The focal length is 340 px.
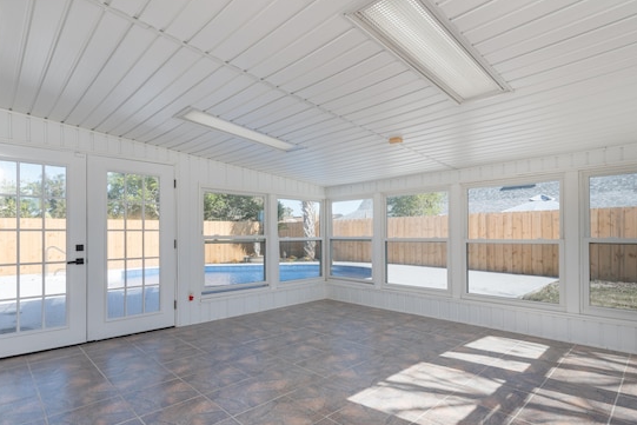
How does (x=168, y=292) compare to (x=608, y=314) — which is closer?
(x=608, y=314)

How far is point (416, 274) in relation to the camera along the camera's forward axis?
5.80 metres

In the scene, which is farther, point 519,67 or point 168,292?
point 168,292

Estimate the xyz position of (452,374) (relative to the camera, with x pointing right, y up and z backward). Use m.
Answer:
(1.25, -1.51, -3.12)

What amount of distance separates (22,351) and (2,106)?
257 cm

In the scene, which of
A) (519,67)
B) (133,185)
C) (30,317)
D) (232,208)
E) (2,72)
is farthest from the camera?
(232,208)

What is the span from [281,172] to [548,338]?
458 centimetres

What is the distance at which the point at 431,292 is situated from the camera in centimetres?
546

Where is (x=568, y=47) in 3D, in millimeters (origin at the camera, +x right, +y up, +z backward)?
(1453, 956, -2011)

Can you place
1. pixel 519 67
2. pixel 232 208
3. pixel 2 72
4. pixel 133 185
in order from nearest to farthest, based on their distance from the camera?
1. pixel 519 67
2. pixel 2 72
3. pixel 133 185
4. pixel 232 208

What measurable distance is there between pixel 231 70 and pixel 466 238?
4166mm

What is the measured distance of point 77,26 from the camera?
2.11 metres

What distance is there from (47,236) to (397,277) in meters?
5.02

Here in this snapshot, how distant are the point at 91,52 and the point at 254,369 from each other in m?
2.91

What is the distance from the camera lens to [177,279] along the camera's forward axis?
16.1ft

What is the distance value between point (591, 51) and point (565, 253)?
120 inches

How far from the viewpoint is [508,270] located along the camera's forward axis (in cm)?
476

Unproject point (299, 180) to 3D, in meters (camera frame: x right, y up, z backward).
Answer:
(-0.36, 0.61, -6.74)

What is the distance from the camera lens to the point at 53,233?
13.0 ft

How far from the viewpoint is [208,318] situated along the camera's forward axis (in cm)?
519

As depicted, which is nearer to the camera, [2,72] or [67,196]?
[2,72]

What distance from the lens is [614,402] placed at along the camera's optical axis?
2.60 meters

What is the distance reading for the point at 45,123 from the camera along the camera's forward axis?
13.0ft
